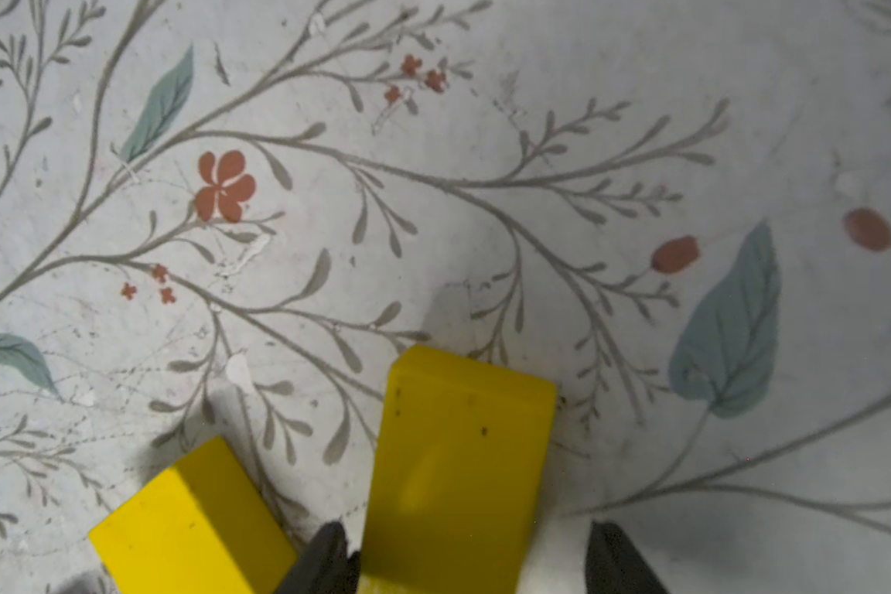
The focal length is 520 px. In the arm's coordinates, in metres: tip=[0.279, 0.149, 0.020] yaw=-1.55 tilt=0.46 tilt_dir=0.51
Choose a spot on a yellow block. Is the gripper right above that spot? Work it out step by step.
Yellow block: pixel (469, 415)
Going straight down, the gripper lands at: (478, 550)
Error right in the image ≈ 0.000 m
Error up in the image ≈ 0.025 m
Image right, in the arm's axes = (cos(yaw), sin(yaw)) = (cos(-1.55), sin(-1.55)) = (0.021, -1.000)
Image up, in the arm's axes = (-sin(yaw), cos(yaw)) = (1.000, 0.021)
Move = error right × image right + error up × image up = 0.000 × (0.021, -1.000) + 0.025 × (1.000, 0.021) = (0.025, 0.001) m
Target = tip + move = (0.279, 0.149) + (0.025, 0.001) = (0.304, 0.150) m
Distance to move = √(0.025² + 0.001²) = 0.025 m
Lined up (within 0.02 m)? 0.025 ≥ 0.02, so no
